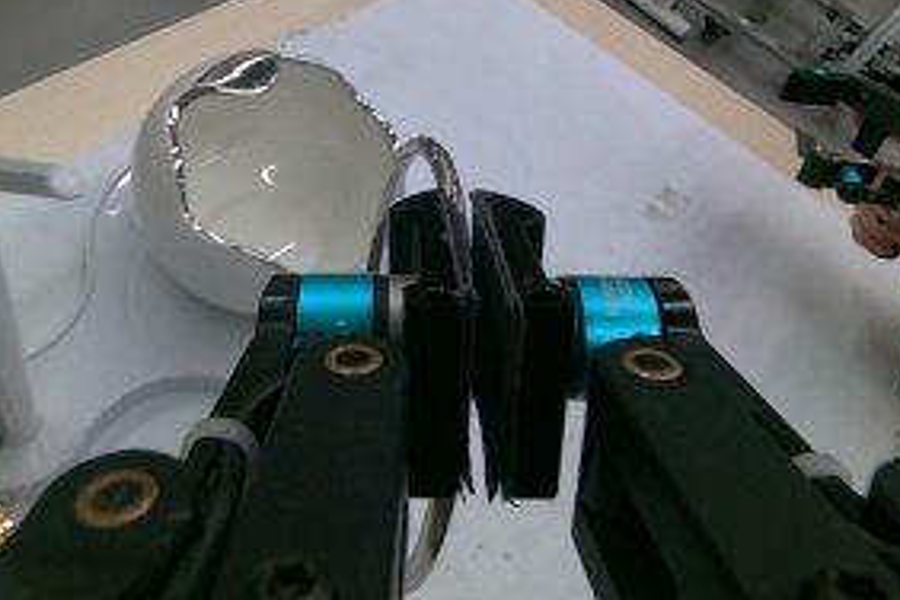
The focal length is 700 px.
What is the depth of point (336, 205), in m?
0.393
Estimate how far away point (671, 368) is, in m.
0.070
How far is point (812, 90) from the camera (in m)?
0.479
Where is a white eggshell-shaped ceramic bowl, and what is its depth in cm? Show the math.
Position in the image: (263, 180)
Endpoints: (138, 222), (389, 126)
Size in the image = sqrt((389 - 138)^2 + (222 - 126)^2) = 269 px
Physical size: about 13.6 cm
Distance from the camera = focal length * physical size / size in the image = 700 * 13.6 / 269 = 35.4 cm
